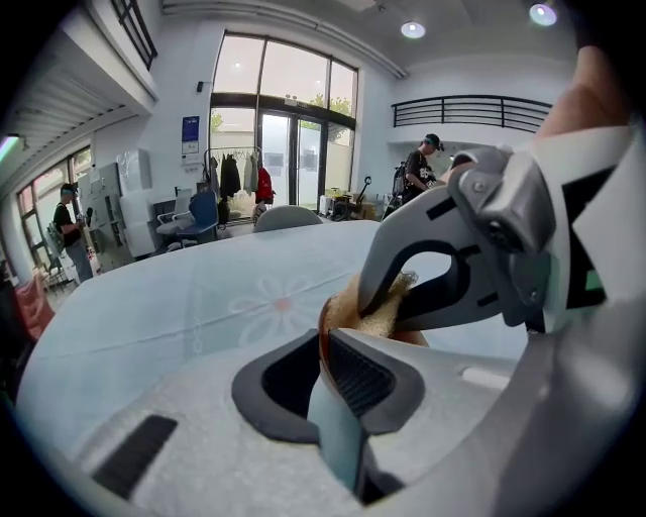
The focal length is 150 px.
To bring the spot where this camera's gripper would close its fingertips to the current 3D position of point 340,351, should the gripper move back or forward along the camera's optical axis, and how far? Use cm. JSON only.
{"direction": "back", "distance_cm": 2.4}

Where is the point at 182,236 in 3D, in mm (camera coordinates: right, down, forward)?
(-1766, -196, 1499)

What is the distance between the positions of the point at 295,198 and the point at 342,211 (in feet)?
3.871

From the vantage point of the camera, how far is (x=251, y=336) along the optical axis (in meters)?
0.163

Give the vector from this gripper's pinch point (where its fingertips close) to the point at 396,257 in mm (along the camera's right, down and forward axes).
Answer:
(41, -50, -15)

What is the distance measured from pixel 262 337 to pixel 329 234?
38.2 cm

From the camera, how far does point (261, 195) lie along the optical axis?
8.694ft

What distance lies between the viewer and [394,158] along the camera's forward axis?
384.5 centimetres

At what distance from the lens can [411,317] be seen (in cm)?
10.3

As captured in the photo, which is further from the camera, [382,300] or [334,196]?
[334,196]

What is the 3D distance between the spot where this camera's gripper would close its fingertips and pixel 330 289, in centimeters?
14.3

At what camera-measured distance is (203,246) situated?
37.6 centimetres

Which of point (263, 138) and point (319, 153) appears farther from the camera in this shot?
point (319, 153)

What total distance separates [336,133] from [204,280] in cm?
437.9

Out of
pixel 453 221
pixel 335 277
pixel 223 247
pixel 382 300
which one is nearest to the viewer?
pixel 453 221

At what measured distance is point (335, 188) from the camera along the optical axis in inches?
142.23

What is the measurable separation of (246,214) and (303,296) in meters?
3.377

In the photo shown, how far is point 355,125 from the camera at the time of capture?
10.939ft

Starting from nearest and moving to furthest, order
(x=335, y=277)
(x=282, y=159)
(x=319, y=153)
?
(x=335, y=277) → (x=282, y=159) → (x=319, y=153)

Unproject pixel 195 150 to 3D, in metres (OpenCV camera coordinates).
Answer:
(-2.190, -1.747, 1.846)

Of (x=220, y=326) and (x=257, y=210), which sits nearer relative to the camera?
(x=220, y=326)

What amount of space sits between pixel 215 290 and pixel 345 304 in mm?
228

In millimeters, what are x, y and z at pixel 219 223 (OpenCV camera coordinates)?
(-1902, -531, 2461)

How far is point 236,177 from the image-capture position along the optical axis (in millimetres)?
2357

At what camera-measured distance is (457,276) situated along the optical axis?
0.266ft

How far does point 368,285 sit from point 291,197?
12.106 ft

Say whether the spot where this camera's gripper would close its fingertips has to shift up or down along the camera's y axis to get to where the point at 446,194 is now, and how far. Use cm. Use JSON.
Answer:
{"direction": "up", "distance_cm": 8.5}
